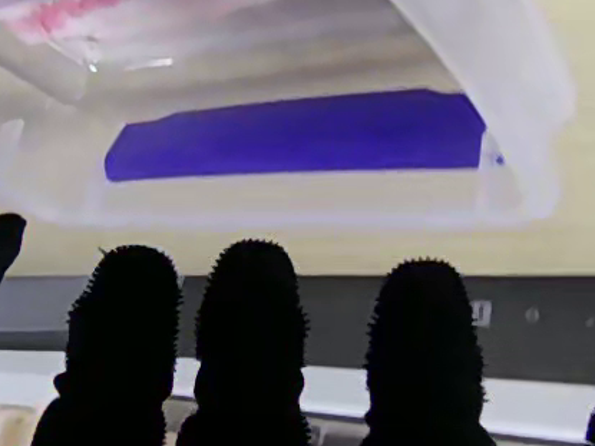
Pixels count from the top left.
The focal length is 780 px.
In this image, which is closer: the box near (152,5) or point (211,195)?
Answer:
the box near (152,5)
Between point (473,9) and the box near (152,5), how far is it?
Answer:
roughly 0.140 meters
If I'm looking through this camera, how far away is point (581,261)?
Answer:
roughly 0.497 meters
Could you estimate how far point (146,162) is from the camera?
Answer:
roughly 0.319 meters
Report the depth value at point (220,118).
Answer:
roughly 0.317 meters
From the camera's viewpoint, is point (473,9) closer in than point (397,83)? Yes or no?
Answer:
yes
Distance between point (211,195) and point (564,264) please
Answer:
roughly 0.286 meters
